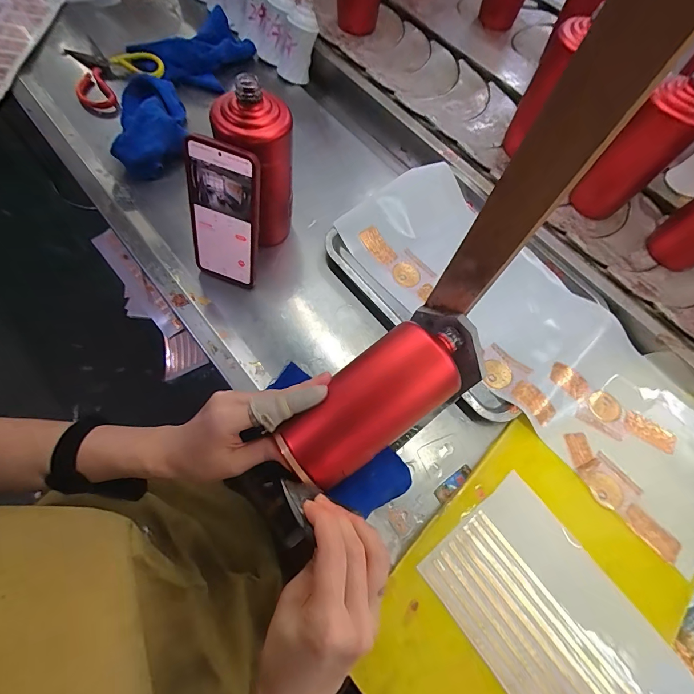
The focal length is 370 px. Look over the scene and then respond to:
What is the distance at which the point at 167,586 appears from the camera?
32.3cm

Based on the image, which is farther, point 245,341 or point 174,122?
point 174,122

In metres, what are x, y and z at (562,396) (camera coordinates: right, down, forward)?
(0.269, 0.062, 0.462)

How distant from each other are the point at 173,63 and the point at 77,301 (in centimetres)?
102.1

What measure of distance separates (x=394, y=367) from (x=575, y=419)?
0.281m

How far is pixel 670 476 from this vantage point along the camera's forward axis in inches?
17.37

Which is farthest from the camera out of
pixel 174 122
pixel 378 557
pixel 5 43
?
pixel 5 43

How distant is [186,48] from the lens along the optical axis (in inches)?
25.08

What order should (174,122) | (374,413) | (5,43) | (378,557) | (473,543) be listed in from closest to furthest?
(378,557) → (374,413) → (473,543) → (174,122) → (5,43)

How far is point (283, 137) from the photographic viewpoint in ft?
1.262

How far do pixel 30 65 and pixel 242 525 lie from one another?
2.587 feet

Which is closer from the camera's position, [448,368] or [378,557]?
[378,557]

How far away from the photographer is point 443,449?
43.3 centimetres

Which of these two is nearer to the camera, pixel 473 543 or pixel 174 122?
pixel 473 543

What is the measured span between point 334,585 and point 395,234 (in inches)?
17.83

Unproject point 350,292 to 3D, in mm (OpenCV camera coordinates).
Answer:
(5, -73, 495)

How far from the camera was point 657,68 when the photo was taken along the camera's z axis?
16.5cm

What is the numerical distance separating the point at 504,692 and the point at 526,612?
0.068m

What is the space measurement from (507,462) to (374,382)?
0.211 m

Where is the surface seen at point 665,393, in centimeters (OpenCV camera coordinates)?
(41.5, 6.1, 48.1)

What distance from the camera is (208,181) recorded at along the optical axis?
0.395m

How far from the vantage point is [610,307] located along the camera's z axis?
0.514 metres

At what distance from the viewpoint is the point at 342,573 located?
24.7cm
